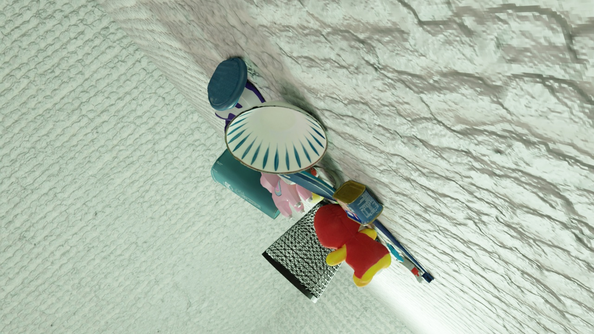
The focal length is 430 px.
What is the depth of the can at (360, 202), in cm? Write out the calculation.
Opposite edges: (343, 183), (373, 221)
Real span across the view ~ 9.3 cm
Span in the image = sqrt((373 - 343)**2 + (221 - 183)**2) = 48 px
Distance = focal length * real span / span in the image = 430 * 9.3 / 48 = 83.3 cm
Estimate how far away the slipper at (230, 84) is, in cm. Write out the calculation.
Opposite edges: (240, 58), (215, 109)
Real span across the view ~ 11.2 cm
Span in the image = sqrt((240 - 215)**2 + (109 - 58)**2) = 57 px
Distance = focal length * real span / span in the image = 430 * 11.2 / 57 = 84.5 cm
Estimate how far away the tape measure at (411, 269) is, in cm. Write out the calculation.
Opposite edges: (400, 256), (423, 279)
Real span across the view ~ 7.7 cm
Span in the image = sqrt((423 - 400)**2 + (279 - 256)**2) = 33 px
Distance = focal length * real span / span in the image = 430 * 7.7 / 33 = 100.3 cm
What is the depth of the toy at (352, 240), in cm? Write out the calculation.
Opposite edges: (315, 212), (389, 266)
Real span across the view ~ 22.0 cm
Span in the image = sqrt((389 - 315)**2 + (266 - 212)**2) = 92 px
Distance = focal length * real span / span in the image = 430 * 22.0 / 92 = 102.8 cm
